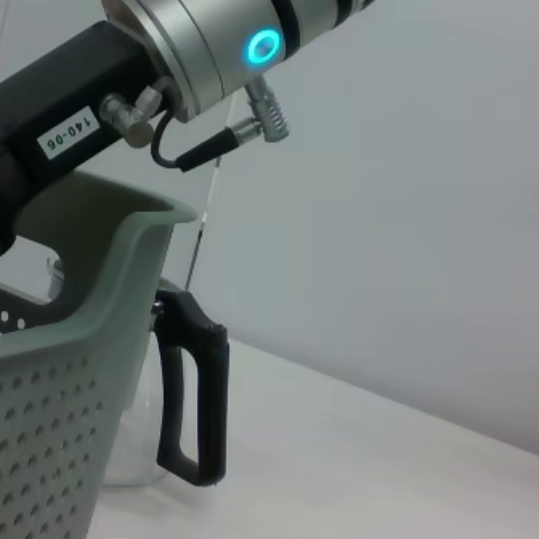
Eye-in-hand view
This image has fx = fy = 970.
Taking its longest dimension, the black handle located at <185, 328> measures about 106 mm.
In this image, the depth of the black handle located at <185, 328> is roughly 555 mm.
